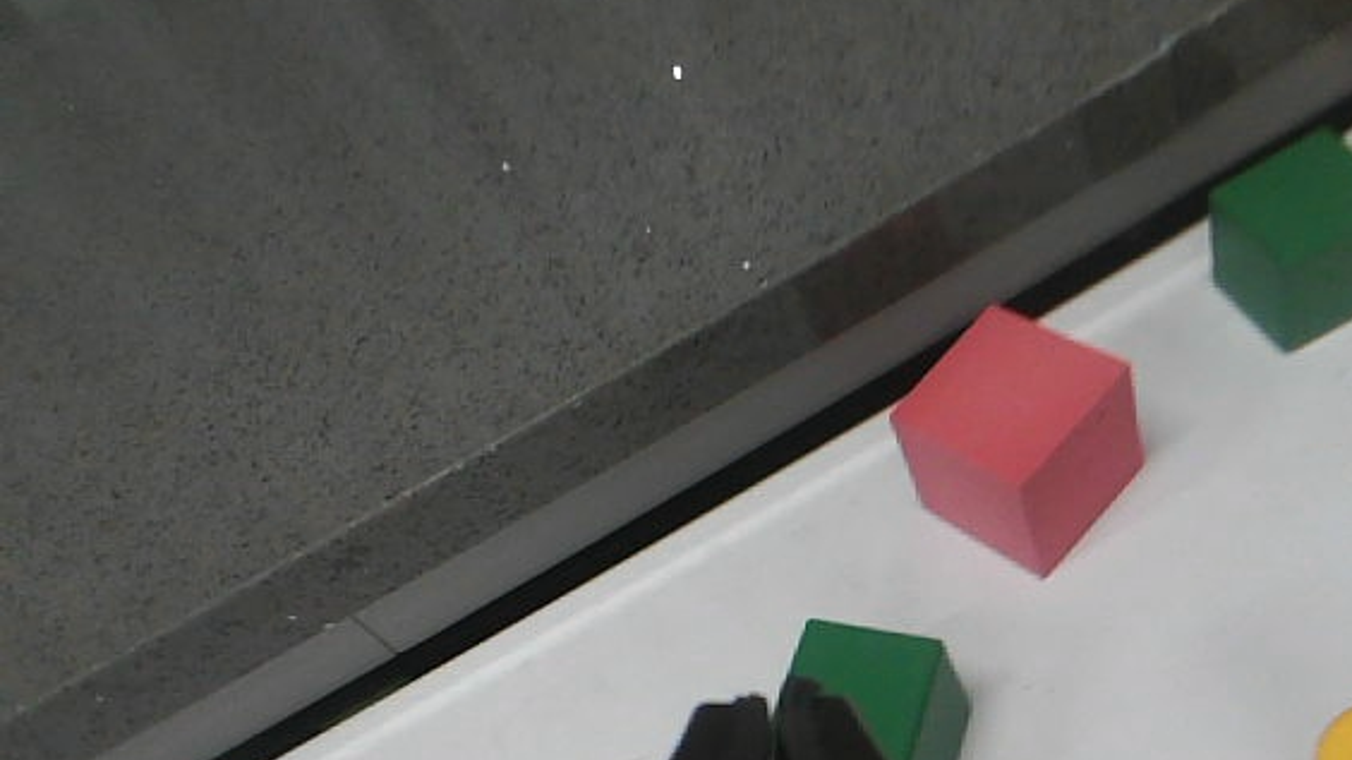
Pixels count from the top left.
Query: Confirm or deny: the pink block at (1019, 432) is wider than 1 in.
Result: Yes
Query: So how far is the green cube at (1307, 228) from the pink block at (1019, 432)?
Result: 5.1 in
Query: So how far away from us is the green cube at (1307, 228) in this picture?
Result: 16.4 in
